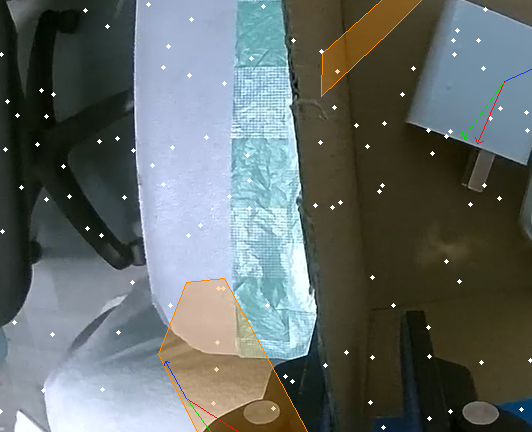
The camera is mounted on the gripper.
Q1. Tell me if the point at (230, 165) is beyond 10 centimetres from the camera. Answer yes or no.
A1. Yes.

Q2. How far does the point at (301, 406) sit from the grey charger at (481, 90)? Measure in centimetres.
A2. 11.8 centimetres.

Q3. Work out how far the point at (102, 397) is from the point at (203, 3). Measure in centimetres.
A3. 56.0 centimetres.

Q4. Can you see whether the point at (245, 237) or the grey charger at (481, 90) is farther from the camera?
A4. The point at (245, 237).

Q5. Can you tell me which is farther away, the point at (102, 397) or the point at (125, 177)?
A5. The point at (125, 177).

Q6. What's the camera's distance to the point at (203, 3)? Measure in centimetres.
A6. 18.4 centimetres.

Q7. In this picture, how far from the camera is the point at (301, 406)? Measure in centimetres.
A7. 8.6 centimetres.

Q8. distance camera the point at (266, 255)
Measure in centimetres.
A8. 19.6 centimetres.

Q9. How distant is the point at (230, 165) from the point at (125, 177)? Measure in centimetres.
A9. 85.3 centimetres.

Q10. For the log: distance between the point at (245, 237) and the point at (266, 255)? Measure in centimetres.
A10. 1.2 centimetres.

